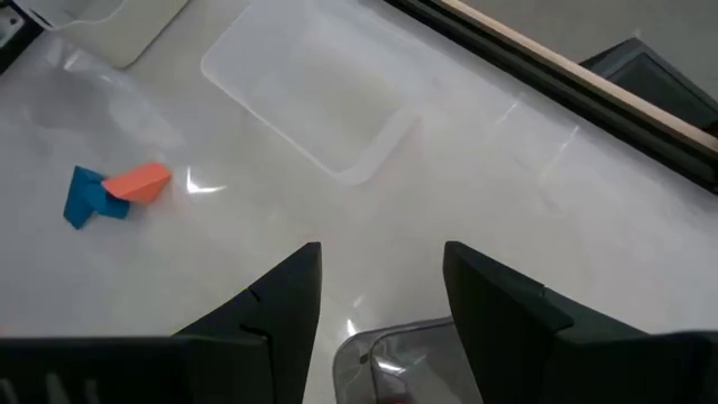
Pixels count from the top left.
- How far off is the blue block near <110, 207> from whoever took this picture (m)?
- 0.367 meters, roughly.
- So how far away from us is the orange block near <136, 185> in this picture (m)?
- Somewhere near 0.359 meters.
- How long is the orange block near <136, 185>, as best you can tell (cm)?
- around 5.5 centimeters
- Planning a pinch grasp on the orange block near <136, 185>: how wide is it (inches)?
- Just about 1.4 inches.
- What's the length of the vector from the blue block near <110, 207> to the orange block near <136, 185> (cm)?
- ~3.8 centimeters
